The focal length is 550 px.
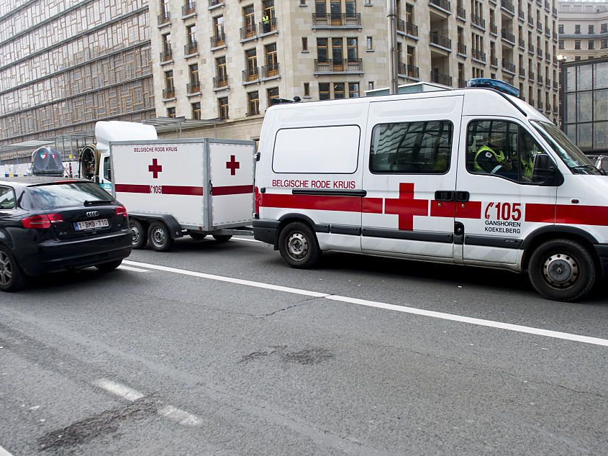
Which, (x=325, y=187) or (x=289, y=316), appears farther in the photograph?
(x=325, y=187)

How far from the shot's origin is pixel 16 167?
1367 inches

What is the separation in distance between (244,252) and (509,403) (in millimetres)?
7342

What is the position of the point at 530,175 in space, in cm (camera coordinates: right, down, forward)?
(268, -62, 640)

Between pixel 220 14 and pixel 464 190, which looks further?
pixel 220 14

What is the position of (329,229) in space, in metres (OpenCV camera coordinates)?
(0.38, 0.02, 8.31)

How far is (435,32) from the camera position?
156ft

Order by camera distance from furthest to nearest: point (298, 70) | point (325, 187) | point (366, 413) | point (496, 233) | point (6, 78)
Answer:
1. point (6, 78)
2. point (298, 70)
3. point (325, 187)
4. point (496, 233)
5. point (366, 413)

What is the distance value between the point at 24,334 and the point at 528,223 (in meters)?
5.63

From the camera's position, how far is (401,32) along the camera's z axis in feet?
137

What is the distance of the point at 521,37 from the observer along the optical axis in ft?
201

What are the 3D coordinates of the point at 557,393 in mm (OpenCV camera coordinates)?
(1767, 1154, 3775)

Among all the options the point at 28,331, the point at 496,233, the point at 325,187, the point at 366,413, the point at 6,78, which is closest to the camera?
the point at 366,413

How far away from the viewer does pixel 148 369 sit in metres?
4.48

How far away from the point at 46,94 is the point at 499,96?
6835 cm

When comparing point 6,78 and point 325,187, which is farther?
point 6,78

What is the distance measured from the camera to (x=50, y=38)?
6353 cm

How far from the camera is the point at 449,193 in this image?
7023 mm

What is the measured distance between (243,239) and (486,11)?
166 ft

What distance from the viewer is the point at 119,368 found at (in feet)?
14.8

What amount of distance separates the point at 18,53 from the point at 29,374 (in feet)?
252

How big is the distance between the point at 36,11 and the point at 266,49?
1525 inches

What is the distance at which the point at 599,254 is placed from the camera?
601 cm
